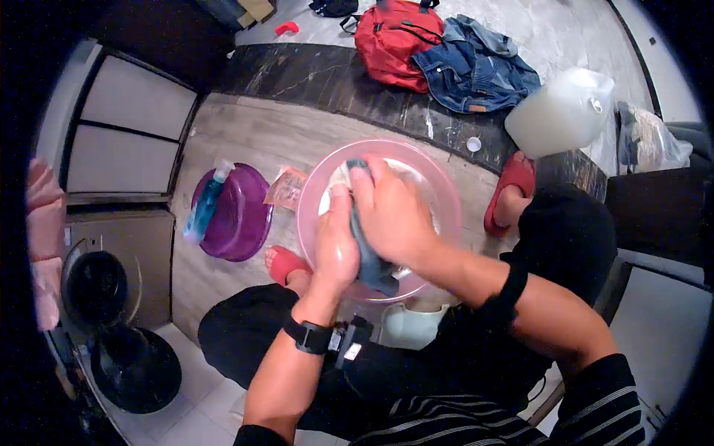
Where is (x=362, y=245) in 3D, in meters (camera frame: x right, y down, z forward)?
(-0.007, 0.012, 0.239)

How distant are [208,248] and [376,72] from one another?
2.465 feet

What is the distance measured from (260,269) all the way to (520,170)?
87.6 centimetres

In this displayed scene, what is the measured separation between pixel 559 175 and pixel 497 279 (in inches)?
24.64

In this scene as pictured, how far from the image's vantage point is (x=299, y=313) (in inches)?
8.94

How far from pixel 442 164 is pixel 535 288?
489mm

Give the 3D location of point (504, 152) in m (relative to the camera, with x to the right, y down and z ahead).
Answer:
(0.386, -0.231, 0.539)

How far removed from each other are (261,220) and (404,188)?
57.1cm

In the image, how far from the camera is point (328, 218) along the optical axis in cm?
22.8

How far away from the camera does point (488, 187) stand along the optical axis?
57.8 centimetres

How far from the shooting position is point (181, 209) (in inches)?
28.44

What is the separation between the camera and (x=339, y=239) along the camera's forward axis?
0.738 feet

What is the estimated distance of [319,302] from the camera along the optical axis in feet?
0.738

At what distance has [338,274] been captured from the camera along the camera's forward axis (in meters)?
0.225

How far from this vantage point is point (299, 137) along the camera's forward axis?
2.239ft

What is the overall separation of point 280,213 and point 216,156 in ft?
1.369

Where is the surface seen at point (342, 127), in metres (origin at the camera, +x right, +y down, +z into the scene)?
(-0.083, -0.322, 0.634)

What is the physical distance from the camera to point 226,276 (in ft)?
2.337
